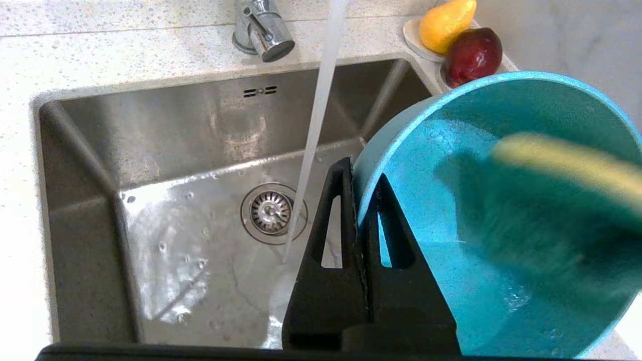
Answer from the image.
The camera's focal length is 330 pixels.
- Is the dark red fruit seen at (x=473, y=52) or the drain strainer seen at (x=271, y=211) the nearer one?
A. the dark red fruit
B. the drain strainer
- A
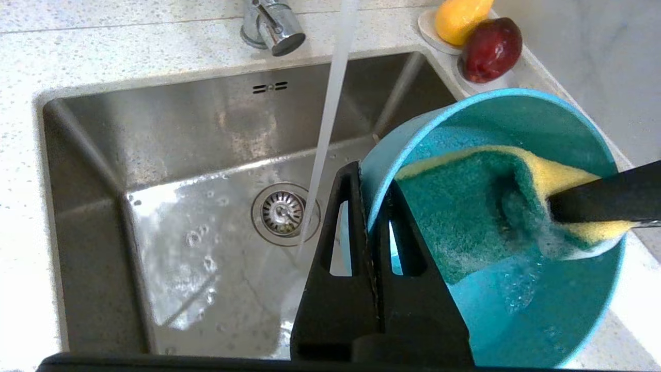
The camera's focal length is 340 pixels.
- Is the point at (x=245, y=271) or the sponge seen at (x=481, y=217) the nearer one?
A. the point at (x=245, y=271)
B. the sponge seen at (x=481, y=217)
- B
